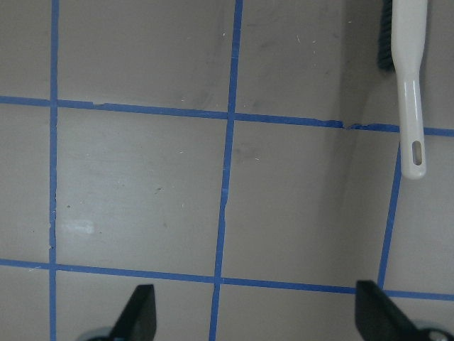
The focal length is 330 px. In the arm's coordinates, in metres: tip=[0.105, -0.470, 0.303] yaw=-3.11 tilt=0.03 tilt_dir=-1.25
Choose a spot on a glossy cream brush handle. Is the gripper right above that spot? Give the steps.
Glossy cream brush handle: at (408, 12)
Spot straight below the gripper: (240, 196)
Error right in the image: about 0.195 m
Error up in the image: about 0.217 m
Image right, in the arm's axes = (cos(yaw), sin(yaw)) = (cos(-3.11), sin(-3.11)) = (-1.000, -0.032)
Image up, in the arm's axes = (-sin(yaw), cos(yaw)) = (0.032, -1.000)
Move = error right * image right + error up * image up = 0.195 * (-1.000, -0.032) + 0.217 * (0.032, -1.000) = (-0.188, -0.223) m
Target = tip + move = (0.105, -0.470) + (-0.188, -0.223) = (-0.083, -0.693) m
Distance to move = sqrt((-0.188)^2 + (-0.223)^2) = 0.292 m
Lined up (within 0.02 m)? 0.292 >= 0.02, so no
